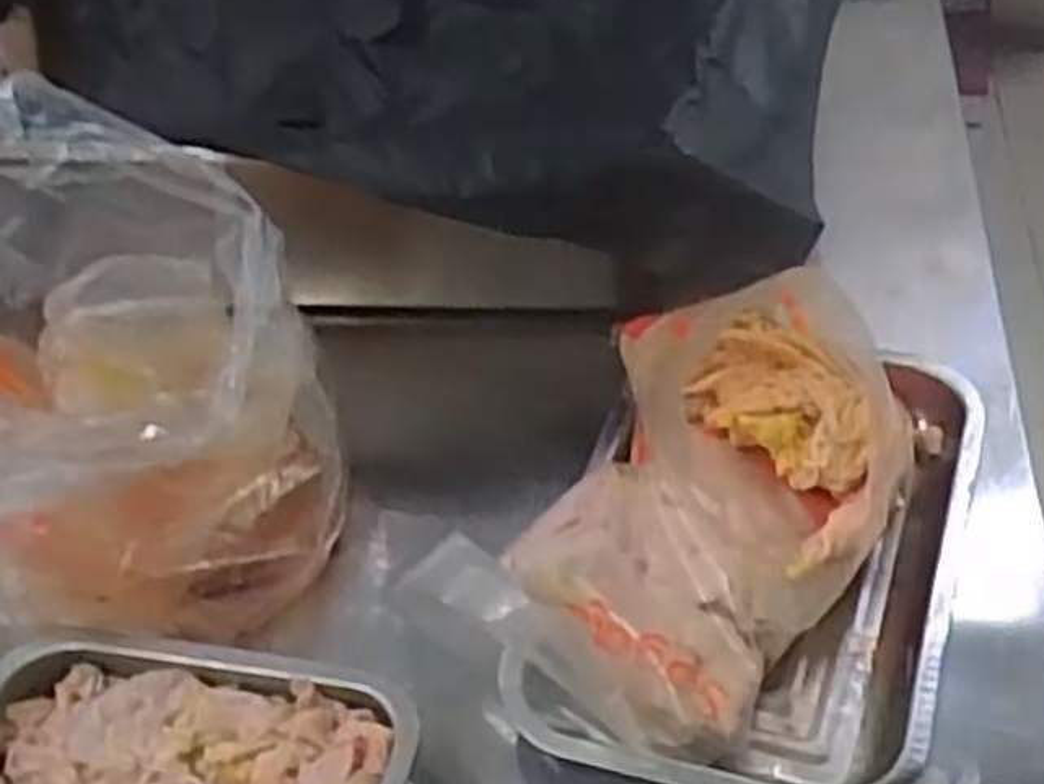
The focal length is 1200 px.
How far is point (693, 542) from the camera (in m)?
0.566
